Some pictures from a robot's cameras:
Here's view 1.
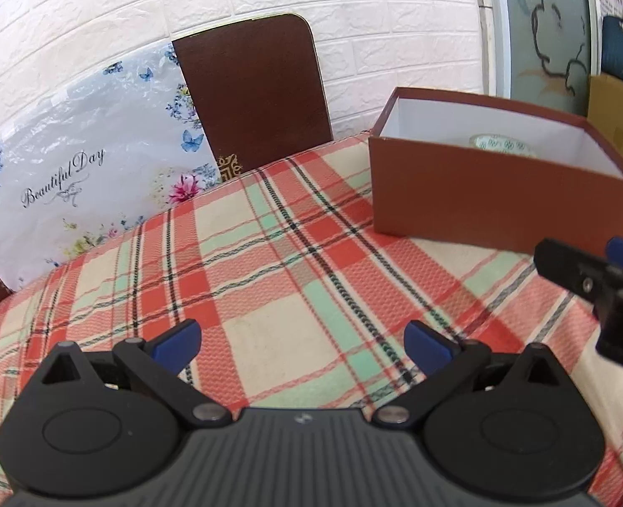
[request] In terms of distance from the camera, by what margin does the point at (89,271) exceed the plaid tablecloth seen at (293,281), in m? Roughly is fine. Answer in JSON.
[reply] {"result_m": 0.07}
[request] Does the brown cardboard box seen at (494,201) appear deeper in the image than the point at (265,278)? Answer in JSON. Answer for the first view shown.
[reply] {"result": false}
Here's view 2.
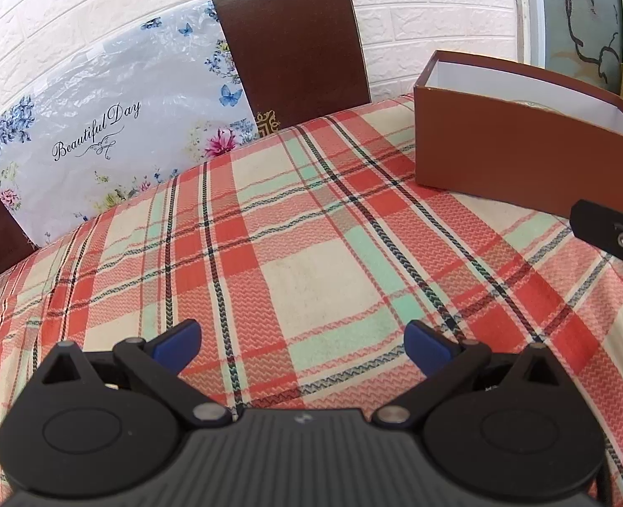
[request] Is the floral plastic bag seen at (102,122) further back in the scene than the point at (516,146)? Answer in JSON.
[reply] {"result": true}
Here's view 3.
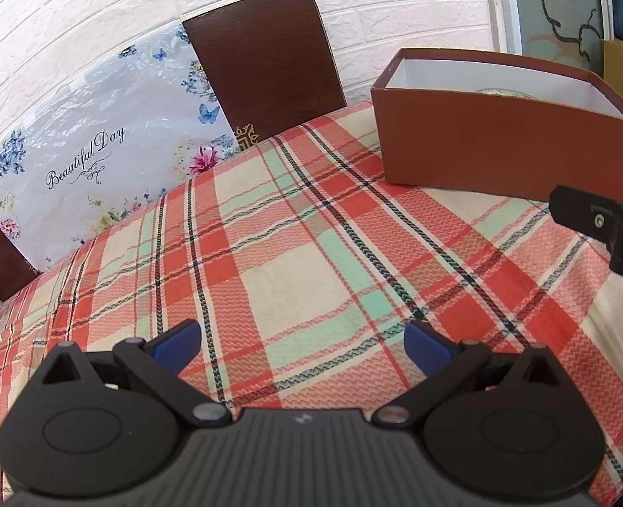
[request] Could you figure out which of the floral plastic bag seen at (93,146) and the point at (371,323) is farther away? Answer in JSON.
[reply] {"result": "floral plastic bag seen at (93,146)"}
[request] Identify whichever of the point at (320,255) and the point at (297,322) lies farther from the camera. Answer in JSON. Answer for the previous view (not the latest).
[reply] {"result": "point at (320,255)"}
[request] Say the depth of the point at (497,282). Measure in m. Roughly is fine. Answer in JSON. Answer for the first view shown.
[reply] {"result_m": 0.24}
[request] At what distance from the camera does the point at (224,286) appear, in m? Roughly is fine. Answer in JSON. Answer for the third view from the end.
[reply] {"result_m": 0.31}
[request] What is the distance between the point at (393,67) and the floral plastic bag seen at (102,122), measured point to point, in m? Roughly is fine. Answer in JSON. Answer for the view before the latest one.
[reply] {"result_m": 0.51}
